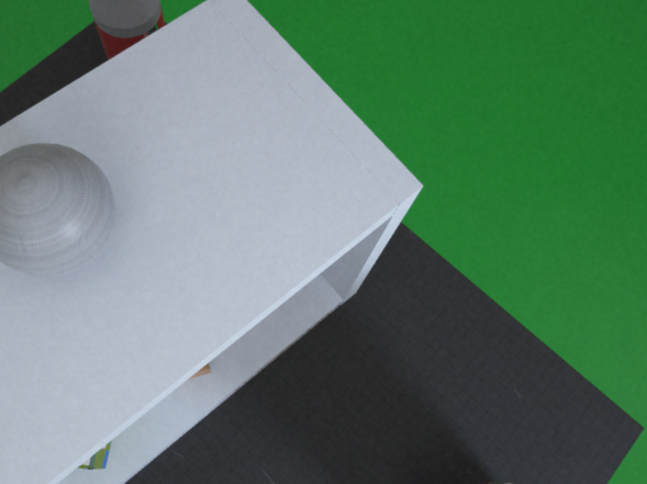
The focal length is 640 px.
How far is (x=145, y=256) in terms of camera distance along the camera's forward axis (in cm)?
32.4

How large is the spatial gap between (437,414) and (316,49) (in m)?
1.218

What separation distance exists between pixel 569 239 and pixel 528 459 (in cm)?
104.1

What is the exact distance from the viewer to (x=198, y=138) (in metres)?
0.348

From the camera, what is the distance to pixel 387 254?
0.594 m

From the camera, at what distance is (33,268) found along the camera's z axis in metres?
0.278

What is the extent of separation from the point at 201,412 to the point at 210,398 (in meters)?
0.012

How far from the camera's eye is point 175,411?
513 millimetres

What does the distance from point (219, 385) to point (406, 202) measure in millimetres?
252

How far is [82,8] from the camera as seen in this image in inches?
61.36

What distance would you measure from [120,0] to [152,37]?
0.637ft

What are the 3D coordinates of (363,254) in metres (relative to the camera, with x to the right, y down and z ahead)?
(0.027, 0.008, 0.444)

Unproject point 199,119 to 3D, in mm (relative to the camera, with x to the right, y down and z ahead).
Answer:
(-69, -69, 352)

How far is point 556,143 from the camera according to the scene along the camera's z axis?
1575 millimetres

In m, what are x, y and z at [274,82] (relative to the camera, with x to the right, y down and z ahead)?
(-0.028, -0.092, 0.365)

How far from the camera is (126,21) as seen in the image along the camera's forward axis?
21.13 inches

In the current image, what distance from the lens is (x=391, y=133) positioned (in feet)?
5.040
